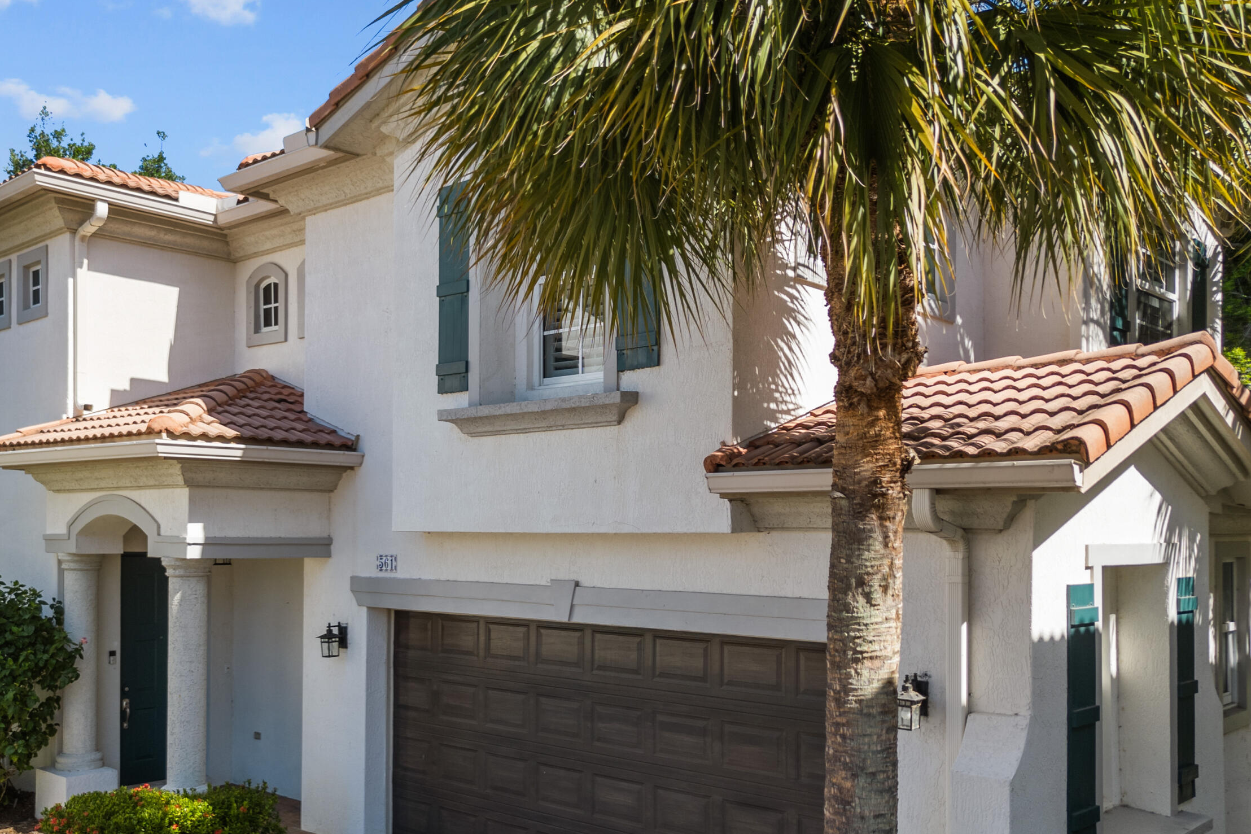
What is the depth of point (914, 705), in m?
7.039
